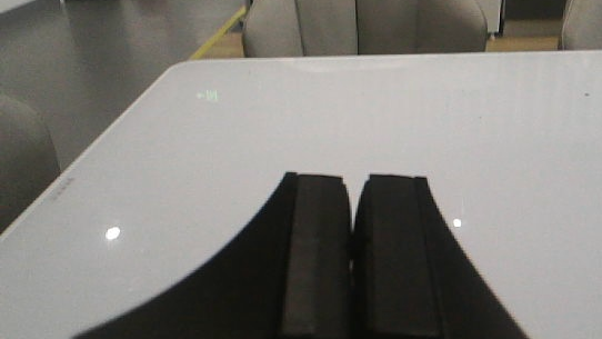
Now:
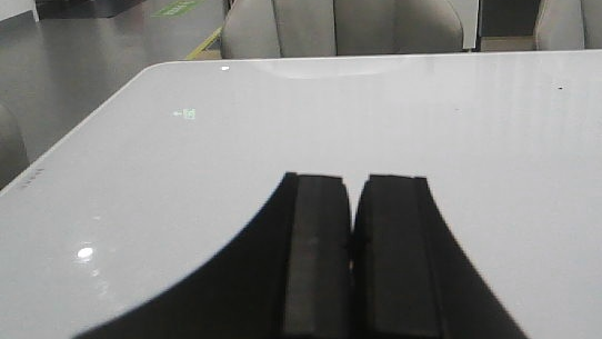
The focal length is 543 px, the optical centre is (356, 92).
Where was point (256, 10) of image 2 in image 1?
[277, 5]
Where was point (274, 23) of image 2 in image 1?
[296, 17]
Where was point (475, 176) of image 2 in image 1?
[499, 193]
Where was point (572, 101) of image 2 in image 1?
[599, 109]
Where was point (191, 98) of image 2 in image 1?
[215, 101]
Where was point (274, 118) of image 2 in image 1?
[297, 124]
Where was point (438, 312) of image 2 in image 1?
on the gripper
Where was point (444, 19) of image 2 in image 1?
[468, 13]
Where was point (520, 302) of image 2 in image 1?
[543, 337]
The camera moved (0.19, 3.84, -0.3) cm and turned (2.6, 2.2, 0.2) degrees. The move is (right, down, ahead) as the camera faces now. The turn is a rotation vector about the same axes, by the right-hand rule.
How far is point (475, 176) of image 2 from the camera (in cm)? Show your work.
In image 1: (499, 193)
Lens distortion: small
Corrected for the turn = (499, 193) rotated by (-2.6, -2.2, -0.2) degrees = (479, 217)
Shift in y = 217 - 176 = 41 px
Pixels from centre = 217 - 92 = 125 px
Depth = (focal length × move down - pixels from centre × move ahead) / shift = (543 × 3.84 - 125 × (-0.3)) / 41 = (2085.12 - (-37.5)) / 41 = 2122.62 / 41 = 51.8 cm
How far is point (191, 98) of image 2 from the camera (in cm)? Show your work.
In image 1: (215, 101)
Lens distortion: small
Corrected for the turn = (215, 101) rotated by (-2.6, -2.2, -0.2) degrees = (192, 126)
Shift in y = 126 - 98 = 28 px
Pixels from centre = 126 - 92 = 34 px
Depth = (focal length × move down - pixels from centre × move ahead) / shift = (543 × 3.84 - 34 × (-0.3)) / 28 = (2085.12 - (-10.2)) / 28 = 2095.32 / 28 = 74.8 cm
